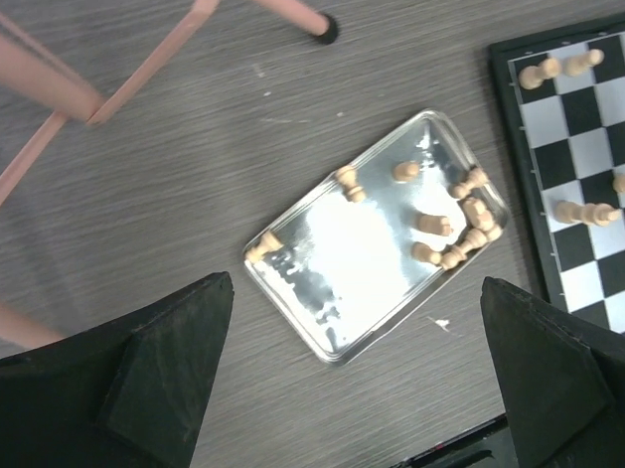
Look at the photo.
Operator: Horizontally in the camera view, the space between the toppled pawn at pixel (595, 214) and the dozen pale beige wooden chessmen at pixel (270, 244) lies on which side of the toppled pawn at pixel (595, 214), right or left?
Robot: left
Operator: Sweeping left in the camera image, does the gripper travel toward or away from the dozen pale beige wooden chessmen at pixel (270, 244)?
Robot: toward
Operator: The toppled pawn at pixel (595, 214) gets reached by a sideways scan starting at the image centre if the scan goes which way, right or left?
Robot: right
